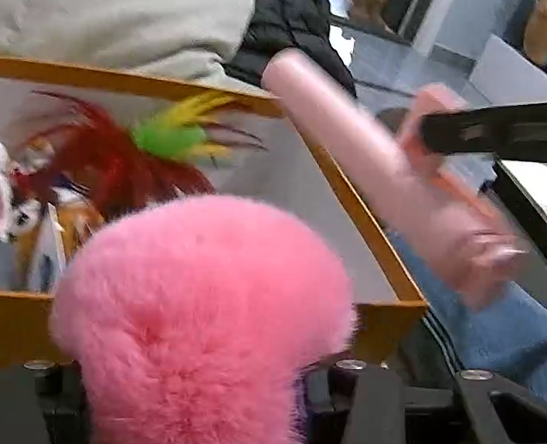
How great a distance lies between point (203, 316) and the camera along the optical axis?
9.9cm

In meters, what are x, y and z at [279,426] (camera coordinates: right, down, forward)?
(0.002, 0.036, 0.097)

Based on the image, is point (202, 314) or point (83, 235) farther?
point (83, 235)

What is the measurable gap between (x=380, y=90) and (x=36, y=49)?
6.309ft

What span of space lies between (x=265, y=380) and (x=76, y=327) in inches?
1.40

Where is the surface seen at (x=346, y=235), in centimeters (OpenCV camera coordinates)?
(4.7, 0.9, 37.2)

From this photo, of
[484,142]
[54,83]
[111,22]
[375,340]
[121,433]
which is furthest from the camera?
[111,22]

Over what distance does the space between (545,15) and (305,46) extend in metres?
2.199

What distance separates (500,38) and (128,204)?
295.1cm

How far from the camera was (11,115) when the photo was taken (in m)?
0.363

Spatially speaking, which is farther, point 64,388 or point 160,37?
point 160,37

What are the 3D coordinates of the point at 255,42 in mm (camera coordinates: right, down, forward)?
(-21, -238, 743)

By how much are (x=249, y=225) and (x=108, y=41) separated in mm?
497

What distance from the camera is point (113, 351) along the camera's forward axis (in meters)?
0.096

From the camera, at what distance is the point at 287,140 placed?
0.446m

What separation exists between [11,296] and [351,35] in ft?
9.297

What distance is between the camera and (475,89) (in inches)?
111.23

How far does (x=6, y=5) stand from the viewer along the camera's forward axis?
50.3cm

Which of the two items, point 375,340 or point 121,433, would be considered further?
point 375,340

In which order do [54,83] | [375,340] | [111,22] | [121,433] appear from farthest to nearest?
[111,22] > [54,83] > [375,340] > [121,433]

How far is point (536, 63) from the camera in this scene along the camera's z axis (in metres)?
2.522

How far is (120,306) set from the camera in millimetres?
99

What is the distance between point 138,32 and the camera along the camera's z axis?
55.8 centimetres
